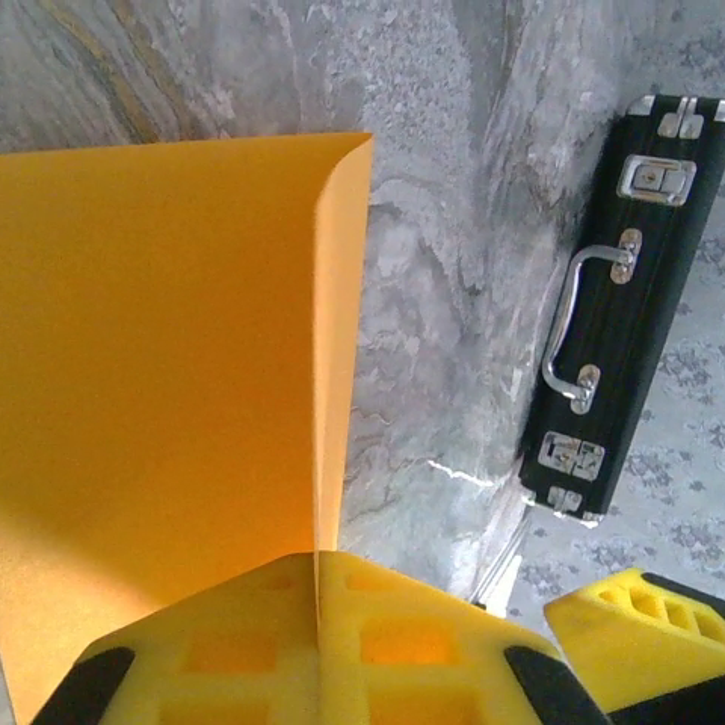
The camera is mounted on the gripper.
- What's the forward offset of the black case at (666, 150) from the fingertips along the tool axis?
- 12.8 inches
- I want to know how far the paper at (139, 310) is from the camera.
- 3.0 inches
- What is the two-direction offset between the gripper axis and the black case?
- 8.8 inches to the right; 1.3 inches up
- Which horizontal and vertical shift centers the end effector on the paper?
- 0.9 inches to the left; 1.8 inches up
